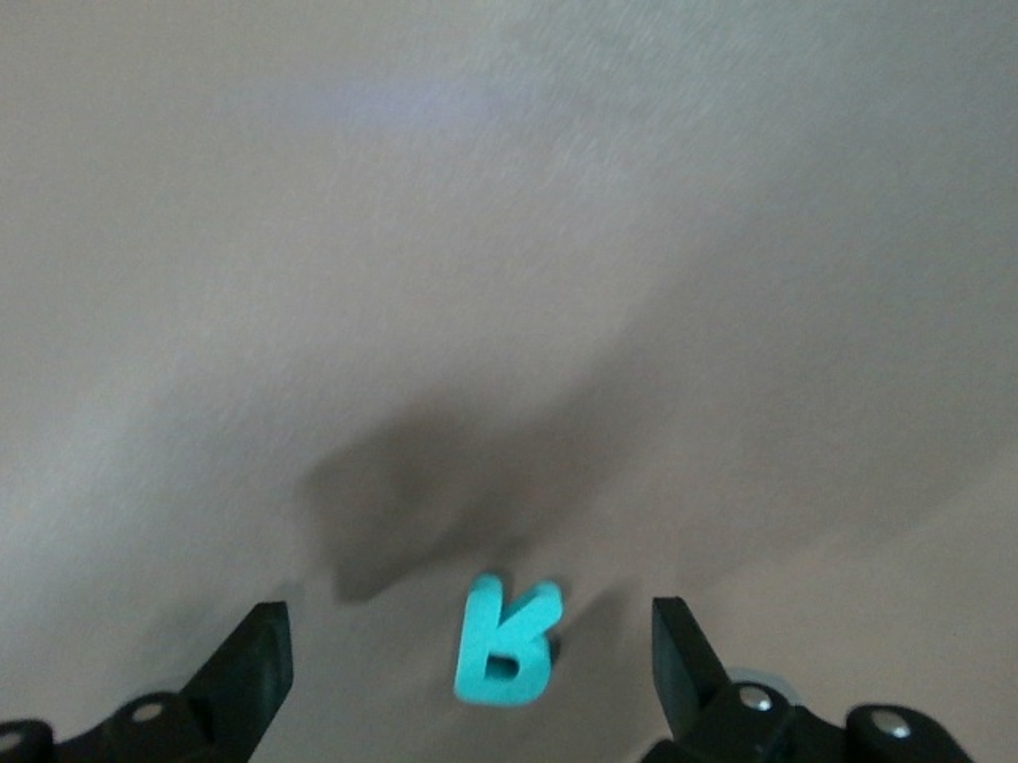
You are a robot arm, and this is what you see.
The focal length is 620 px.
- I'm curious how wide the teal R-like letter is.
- Around 2.4 centimetres.
